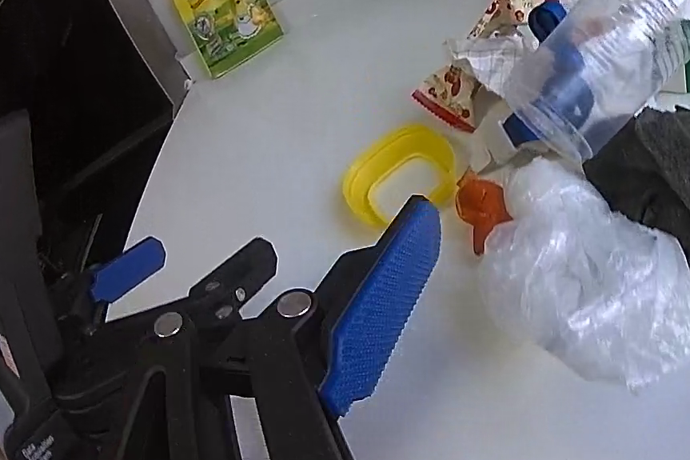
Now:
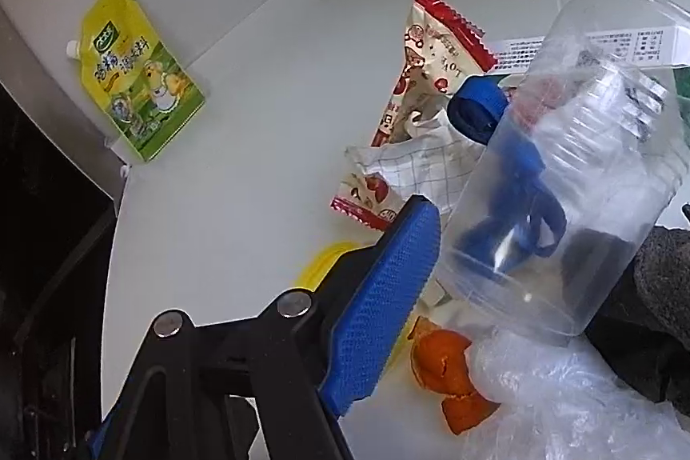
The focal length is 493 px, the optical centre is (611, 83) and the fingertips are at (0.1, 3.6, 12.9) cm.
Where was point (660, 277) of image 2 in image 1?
[651, 122]
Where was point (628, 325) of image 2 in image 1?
[624, 168]
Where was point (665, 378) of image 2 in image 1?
[645, 208]
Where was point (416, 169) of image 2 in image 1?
[494, 61]
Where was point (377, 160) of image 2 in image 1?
[467, 50]
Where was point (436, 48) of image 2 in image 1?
out of view
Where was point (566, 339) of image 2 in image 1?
[582, 162]
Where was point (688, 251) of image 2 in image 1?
[671, 111]
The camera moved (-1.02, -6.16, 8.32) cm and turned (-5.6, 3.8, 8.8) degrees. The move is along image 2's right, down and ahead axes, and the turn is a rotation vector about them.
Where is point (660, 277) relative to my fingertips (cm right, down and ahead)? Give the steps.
Same point in image 1: (651, 122)
Lens distortion: small
With the camera's turn undone = (651, 122) rotated by (5.6, -3.8, -8.8) degrees = (620, 70)
Parallax in y = 70 - 277 = -207 px
Pixels from centre = 70 - 83 = -13 px
Depth = (focal length * move down - pixels from centre * move ahead) / parallax = (493 * (-6.16) - (-13) * 8.32) / (-207) = (-3036.88 - (-108.16)) / (-207) = -2928.72 / (-207) = 14.1 cm
Right of the camera ~ 1.5 cm
Down from the camera ~ 5.9 cm
Offset = (right, down, depth) - fingertips = (1.5, 5.9, 14.1) - (0.1, 3.6, 12.9) = (1.4, 2.3, 1.2) cm
Between the fingers? no
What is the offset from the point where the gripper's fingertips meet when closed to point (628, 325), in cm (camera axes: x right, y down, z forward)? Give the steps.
Same point in image 1: (624, 168)
Lens distortion: too large to triangulate
Estimated depth ~ 14.7 cm
Right of the camera ~ 0.6 cm
Down from the camera ~ 7.9 cm
Offset = (right, down, depth) - fingertips = (0.6, 7.9, 14.7) - (0.1, 3.6, 12.9) = (0.5, 4.3, 1.8) cm
Between the fingers? no
